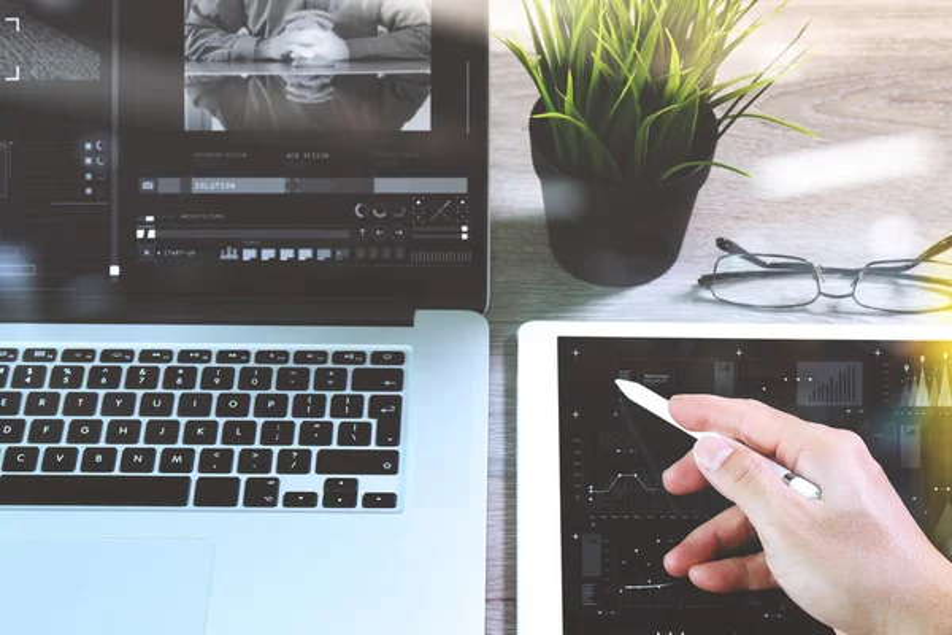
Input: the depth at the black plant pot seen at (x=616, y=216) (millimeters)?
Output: 784mm.
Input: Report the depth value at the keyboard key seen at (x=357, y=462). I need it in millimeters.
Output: 763mm.
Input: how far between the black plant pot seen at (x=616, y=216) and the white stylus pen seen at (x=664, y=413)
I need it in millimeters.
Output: 106mm.
